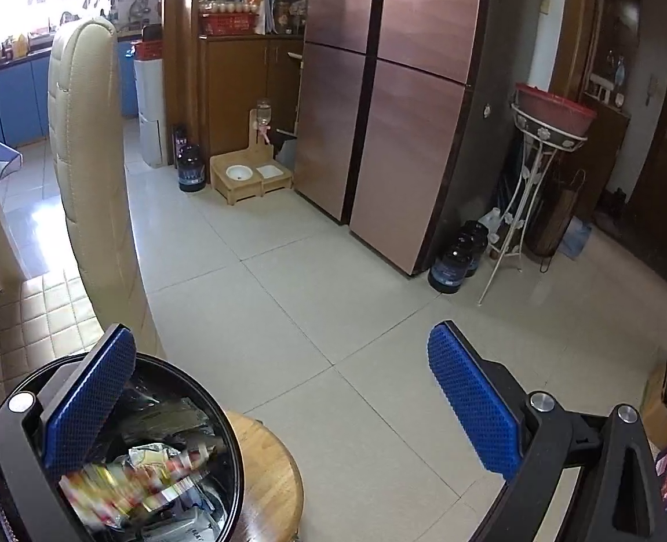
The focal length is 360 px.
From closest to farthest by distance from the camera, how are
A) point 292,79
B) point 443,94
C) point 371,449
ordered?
point 371,449 < point 443,94 < point 292,79

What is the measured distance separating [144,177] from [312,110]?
1.066m

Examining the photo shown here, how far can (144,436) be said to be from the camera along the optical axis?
342 millimetres

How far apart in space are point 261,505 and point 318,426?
1.824 ft

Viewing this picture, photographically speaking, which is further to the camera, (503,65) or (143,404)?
(503,65)

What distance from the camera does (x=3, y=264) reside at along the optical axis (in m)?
0.528

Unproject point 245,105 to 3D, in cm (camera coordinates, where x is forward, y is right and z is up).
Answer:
(169.9, -44.6, 86.7)

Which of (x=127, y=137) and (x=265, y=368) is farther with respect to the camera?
(x=127, y=137)

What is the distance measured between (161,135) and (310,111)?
39.52 inches

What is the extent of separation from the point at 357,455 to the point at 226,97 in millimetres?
1663

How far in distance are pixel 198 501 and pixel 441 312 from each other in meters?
1.168

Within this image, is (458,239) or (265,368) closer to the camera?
(265,368)

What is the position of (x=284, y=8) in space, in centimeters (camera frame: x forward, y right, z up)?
(152.3, -21.4, 139.1)

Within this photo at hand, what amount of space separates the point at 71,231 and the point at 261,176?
1.562 meters

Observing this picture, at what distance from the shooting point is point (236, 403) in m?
0.954

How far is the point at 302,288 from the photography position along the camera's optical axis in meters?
1.356

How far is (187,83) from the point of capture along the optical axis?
155.7cm

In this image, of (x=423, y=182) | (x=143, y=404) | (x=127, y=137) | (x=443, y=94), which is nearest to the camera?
(x=143, y=404)

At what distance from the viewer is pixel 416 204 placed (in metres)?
1.297

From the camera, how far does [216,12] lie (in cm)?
128.2

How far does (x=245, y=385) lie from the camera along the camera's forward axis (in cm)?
100.8

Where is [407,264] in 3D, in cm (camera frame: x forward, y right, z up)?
(144.9, 30.4, 2.5)

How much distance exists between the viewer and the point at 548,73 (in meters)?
1.195
